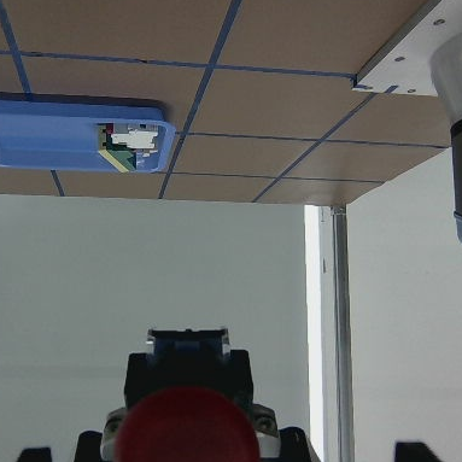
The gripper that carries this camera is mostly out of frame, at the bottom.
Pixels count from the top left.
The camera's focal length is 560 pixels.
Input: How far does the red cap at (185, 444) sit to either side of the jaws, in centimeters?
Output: Left: 1.0 cm.
